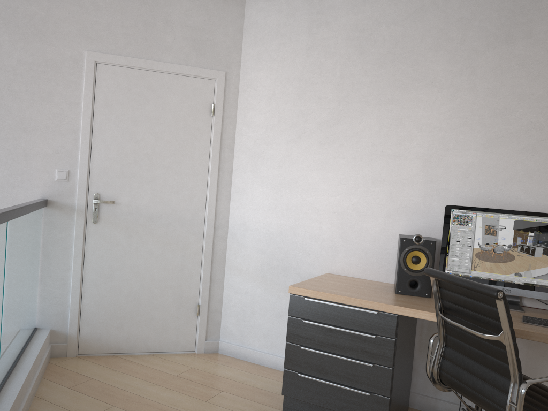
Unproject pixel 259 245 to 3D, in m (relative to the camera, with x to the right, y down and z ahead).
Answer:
(-0.11, 0.29, 3.49)

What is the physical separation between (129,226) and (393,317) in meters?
1.96

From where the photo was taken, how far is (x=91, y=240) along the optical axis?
10.9 feet

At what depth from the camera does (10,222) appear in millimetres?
2345

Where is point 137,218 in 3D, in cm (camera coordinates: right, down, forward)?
(-99, 9, 342)

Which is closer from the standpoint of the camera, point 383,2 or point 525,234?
point 525,234

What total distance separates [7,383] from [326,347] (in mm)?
1667

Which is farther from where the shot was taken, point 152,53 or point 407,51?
point 152,53

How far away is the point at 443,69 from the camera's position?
2893 mm

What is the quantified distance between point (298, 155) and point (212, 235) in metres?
0.89

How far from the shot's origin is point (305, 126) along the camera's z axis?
332 cm

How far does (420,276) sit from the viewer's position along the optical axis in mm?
2696

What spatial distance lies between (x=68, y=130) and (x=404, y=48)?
230cm

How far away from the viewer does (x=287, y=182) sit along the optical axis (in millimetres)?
3390

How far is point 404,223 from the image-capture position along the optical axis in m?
3.00

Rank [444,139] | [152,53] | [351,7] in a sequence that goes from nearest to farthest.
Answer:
[444,139], [351,7], [152,53]

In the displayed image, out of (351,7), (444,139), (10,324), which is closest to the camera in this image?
(10,324)

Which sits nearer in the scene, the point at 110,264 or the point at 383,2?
the point at 383,2

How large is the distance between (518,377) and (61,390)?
245 centimetres

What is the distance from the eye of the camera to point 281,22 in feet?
11.2

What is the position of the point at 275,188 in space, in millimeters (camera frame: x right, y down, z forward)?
(14, -126, 3432)

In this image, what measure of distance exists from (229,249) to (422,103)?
5.65 feet

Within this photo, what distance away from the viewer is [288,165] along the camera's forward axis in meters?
3.38
